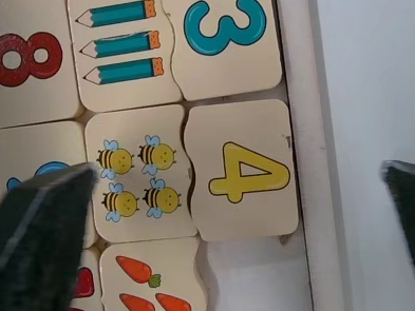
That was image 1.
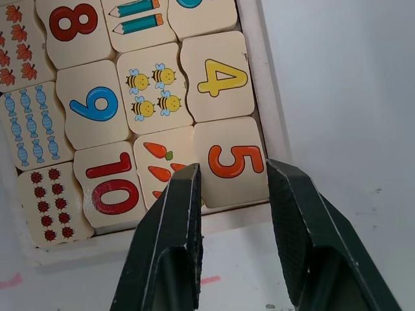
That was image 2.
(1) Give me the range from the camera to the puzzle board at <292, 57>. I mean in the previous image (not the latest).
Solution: approx. 0.108 m
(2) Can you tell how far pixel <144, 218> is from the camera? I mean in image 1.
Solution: approx. 0.111 m
